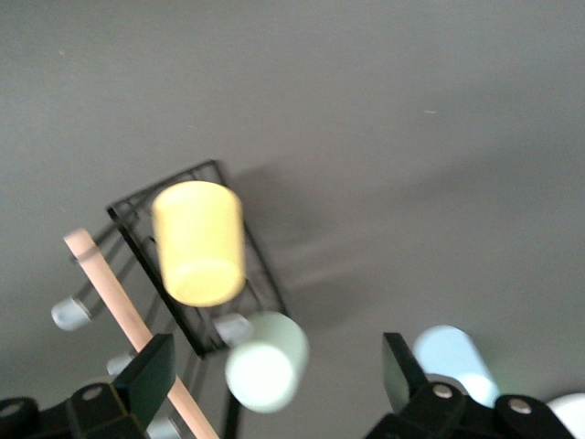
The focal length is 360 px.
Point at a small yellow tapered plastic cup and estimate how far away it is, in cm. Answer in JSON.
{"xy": [197, 223], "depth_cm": 27.9}
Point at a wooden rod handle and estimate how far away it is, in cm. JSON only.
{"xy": [79, 242], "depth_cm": 22.4}
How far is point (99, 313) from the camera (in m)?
0.442
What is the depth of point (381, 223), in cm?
42.7
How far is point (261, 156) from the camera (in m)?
0.389
